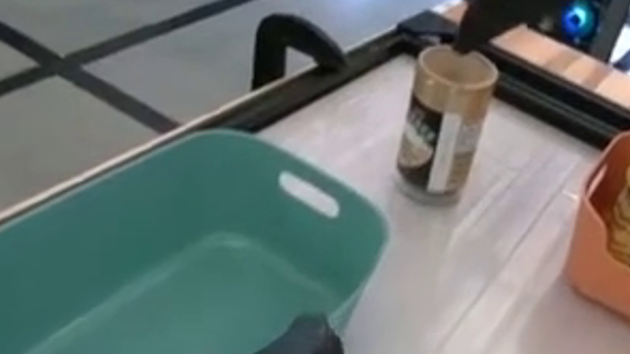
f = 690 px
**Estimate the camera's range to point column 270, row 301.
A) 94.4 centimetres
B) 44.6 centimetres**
B) 44.6 centimetres

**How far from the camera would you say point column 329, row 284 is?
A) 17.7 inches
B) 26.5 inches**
A) 17.7 inches

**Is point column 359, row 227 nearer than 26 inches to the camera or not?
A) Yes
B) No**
A) Yes

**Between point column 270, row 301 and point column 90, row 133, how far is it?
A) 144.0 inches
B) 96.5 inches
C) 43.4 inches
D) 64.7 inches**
D) 64.7 inches

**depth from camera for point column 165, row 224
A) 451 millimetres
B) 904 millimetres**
A) 451 millimetres

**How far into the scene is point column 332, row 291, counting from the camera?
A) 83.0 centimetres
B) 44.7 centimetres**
B) 44.7 centimetres

